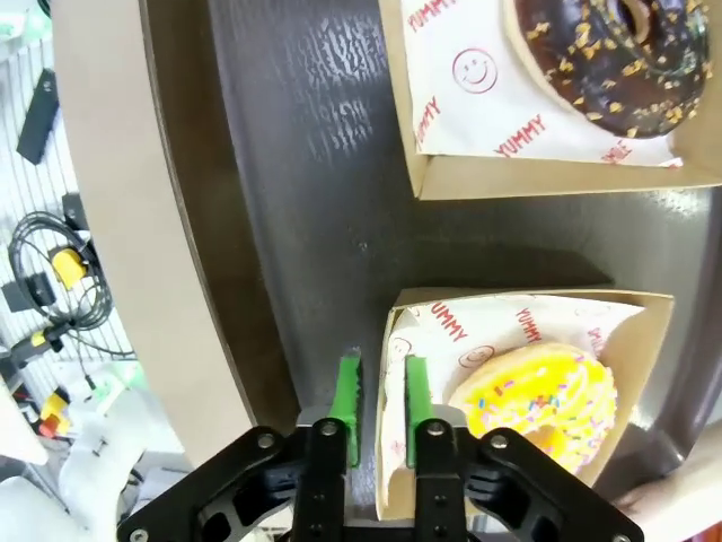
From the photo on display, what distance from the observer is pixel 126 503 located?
2084 mm

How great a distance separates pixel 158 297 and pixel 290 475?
0.408 meters

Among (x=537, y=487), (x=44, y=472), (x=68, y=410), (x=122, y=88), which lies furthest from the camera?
(x=44, y=472)

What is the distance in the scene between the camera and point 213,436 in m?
0.532

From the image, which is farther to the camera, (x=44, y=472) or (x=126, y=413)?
(x=44, y=472)

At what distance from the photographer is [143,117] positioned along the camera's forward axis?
1.156 ft

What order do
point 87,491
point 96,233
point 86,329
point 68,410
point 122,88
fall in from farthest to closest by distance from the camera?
point 68,410 > point 86,329 > point 87,491 > point 96,233 > point 122,88

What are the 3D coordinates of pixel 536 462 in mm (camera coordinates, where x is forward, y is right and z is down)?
(87, 42, 44)

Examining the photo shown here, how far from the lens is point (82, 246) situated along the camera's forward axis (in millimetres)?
541

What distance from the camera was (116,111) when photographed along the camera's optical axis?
0.348 m

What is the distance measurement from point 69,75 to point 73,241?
29.6cm

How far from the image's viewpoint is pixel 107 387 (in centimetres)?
64.3

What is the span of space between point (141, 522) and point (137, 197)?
40.0 cm

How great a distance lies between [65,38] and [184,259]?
29.8 cm

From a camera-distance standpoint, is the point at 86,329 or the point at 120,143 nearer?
the point at 120,143

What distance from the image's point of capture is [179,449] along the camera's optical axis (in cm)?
74.3

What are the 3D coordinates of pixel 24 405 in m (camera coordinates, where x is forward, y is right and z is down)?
(0.753, -0.863, 0.323)

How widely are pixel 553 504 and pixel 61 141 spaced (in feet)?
2.358

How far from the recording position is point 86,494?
1.560 ft

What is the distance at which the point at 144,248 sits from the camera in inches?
16.27

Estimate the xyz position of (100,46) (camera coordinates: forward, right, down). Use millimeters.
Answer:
(317, -273, -244)

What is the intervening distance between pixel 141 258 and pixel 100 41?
0.817 ft

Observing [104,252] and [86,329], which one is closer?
[104,252]
